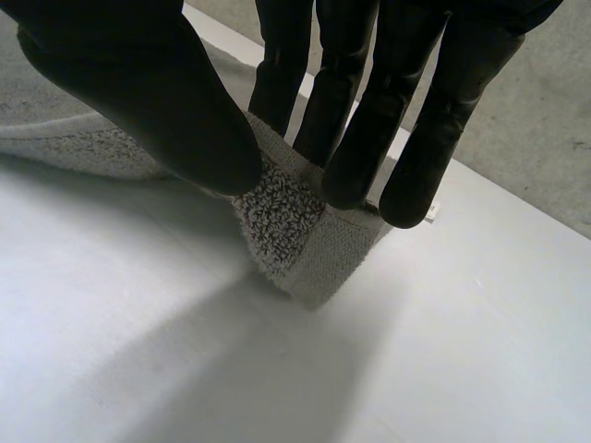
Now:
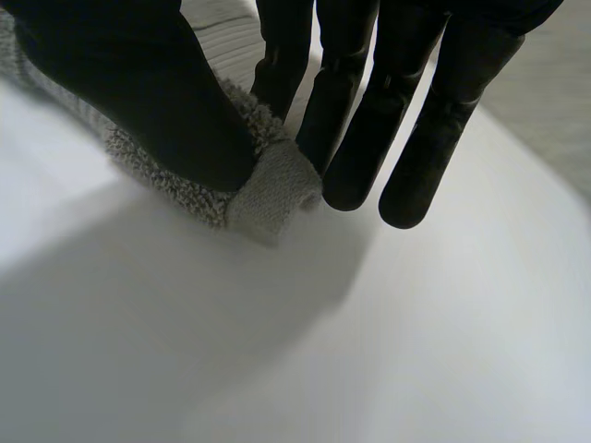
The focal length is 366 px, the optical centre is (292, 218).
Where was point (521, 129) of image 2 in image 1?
[586, 229]
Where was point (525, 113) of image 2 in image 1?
[587, 215]
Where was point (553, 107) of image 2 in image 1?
out of view
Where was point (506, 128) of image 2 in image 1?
[570, 229]
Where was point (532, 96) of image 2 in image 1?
[589, 199]
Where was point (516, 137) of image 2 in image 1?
[583, 235]
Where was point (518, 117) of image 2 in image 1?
[580, 218]
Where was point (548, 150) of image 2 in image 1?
out of view
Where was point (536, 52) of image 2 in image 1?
[582, 163]
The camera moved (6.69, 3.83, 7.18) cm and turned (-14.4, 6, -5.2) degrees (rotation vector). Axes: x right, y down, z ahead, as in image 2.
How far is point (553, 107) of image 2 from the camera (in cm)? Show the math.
In image 1: out of view, so can't triangulate
Depth by eye: about 49.0 cm
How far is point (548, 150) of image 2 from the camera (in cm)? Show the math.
In image 1: out of view, so can't triangulate
Depth by eye: about 51.5 cm
